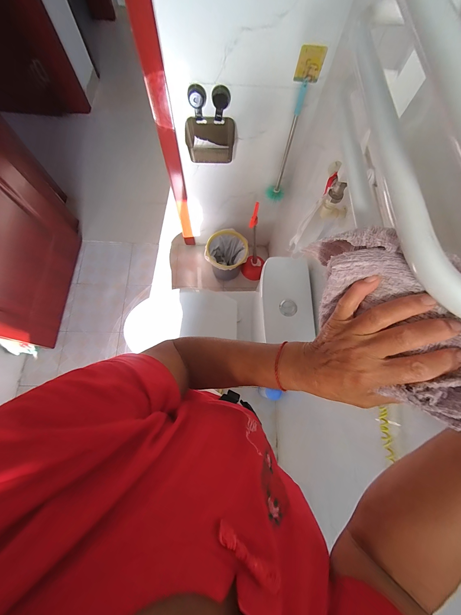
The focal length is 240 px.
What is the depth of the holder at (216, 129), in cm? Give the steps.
Opposite edges: (216, 85), (216, 164)
True size ≈ 27.7 cm
Size in pixels = 164 − 85 = 79 px
Distance from the camera = focal length × true size / size in pixels = 240 × 27.7 / 79 = 84.2 cm
